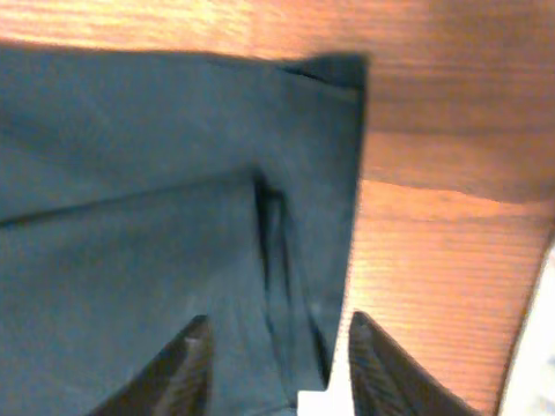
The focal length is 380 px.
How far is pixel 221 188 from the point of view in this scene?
0.212 m

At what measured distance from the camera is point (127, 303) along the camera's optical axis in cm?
21.8

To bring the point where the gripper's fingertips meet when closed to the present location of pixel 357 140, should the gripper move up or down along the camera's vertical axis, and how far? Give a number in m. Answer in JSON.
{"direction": "up", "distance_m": 0.072}

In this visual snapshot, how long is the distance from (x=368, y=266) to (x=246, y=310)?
72 mm

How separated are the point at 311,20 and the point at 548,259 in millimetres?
182

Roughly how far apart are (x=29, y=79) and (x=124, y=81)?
59 millimetres

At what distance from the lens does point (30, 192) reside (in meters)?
0.221

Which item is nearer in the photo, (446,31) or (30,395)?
(446,31)

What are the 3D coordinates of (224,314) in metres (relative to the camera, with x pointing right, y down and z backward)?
(-0.030, 0.061, -0.213)

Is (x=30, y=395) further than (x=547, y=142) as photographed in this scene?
Yes

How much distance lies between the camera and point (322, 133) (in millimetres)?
207

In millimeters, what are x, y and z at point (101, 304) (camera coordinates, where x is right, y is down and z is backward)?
(-103, 57, -219)

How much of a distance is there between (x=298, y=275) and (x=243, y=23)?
0.145 m

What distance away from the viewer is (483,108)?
20.1 centimetres

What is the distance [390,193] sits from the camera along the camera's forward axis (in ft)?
0.675

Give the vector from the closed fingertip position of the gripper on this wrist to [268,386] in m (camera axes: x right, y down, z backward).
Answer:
(-0.005, 0.067, -0.117)

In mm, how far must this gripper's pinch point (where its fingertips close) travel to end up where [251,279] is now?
118

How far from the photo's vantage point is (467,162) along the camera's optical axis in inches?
7.96

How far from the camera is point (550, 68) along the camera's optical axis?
0.649 ft

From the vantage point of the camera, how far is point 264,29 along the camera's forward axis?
20.9 cm

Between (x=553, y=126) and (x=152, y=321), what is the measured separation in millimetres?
247

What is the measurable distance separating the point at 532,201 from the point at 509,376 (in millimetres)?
94

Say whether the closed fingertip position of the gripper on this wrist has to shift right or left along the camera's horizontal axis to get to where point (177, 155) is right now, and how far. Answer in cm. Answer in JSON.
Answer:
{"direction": "left", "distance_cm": 5.7}

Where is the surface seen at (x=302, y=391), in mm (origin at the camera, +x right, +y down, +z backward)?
(14, 103, -211)
